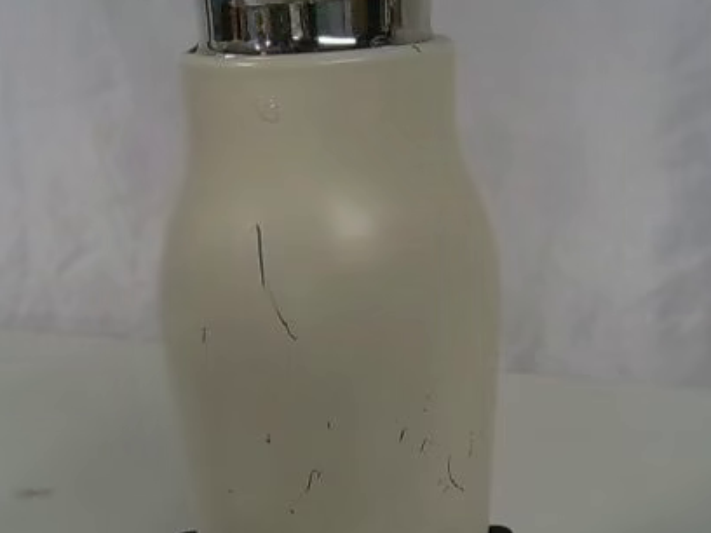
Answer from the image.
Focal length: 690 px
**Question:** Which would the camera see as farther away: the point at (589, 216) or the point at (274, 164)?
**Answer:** the point at (589, 216)

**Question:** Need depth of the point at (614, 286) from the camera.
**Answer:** 452 mm

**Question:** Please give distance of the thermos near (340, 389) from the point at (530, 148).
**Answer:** 347 mm

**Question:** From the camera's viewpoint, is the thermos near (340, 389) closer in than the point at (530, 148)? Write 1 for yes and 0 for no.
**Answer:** 1

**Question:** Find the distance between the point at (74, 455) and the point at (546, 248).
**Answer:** 312 mm

